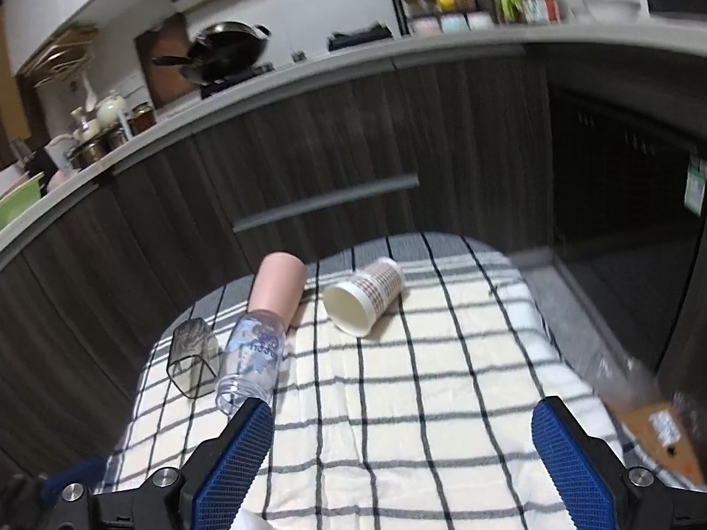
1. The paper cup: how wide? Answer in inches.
2.4
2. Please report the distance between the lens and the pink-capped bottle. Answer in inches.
15.0
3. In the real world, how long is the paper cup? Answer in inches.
4.2
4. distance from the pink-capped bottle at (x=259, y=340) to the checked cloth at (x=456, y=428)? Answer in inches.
9.0
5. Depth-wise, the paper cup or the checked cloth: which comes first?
checked cloth
